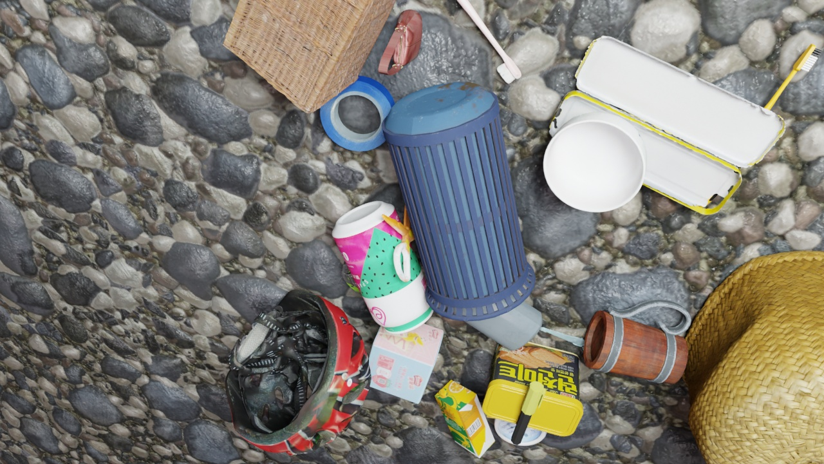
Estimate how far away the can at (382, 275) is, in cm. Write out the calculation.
Endpoints: (361, 205), (406, 332)
Physical size ≈ 18.0 cm
Apparent size = sqrt((406 - 361)^2 + (332 - 205)^2) = 135 px
Focal length ≈ 590 px
Depth = focal length * physical size / apparent size = 590 * 18.0 / 135 = 78.7 cm
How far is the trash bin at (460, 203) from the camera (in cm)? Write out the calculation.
Endpoints: (433, 86), (483, 320)
Physical size ≈ 27.8 cm
Apparent size = sqrt((483 - 433)^2 + (320 - 86)^2) = 239 px
Depth = focal length * physical size / apparent size = 590 * 27.8 / 239 = 68.6 cm
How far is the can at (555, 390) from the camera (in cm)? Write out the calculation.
Endpoints: (488, 384), (583, 409)
Physical size ≈ 14.2 cm
Apparent size = sqrt((583 - 488)^2 + (409 - 384)^2) = 98 px
Depth = focal length * physical size / apparent size = 590 * 14.2 / 98 = 85.5 cm
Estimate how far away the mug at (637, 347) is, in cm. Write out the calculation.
Endpoints: (583, 344), (687, 344)
Physical size ≈ 13.8 cm
Apparent size = 687 - 583 = 104 px
Depth = focal length * physical size / apparent size = 590 * 13.8 / 104 = 78.3 cm
